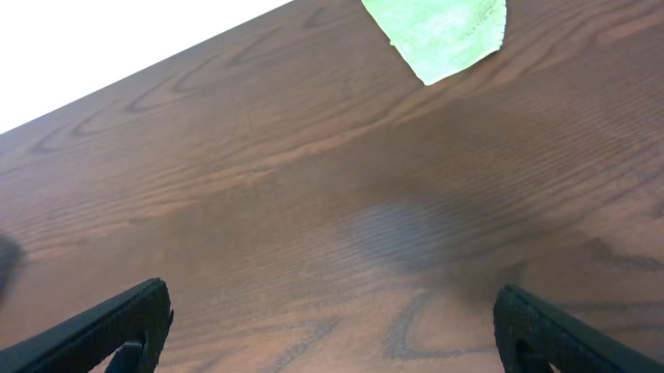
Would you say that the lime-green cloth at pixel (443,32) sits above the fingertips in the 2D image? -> Yes.
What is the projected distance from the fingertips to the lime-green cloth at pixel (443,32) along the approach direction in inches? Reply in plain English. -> Something like 15.1 inches.
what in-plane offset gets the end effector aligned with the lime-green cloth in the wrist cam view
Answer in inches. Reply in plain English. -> Move 5.4 inches right and 2.8 inches up to align with the lime-green cloth.
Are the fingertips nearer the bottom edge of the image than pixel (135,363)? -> No.
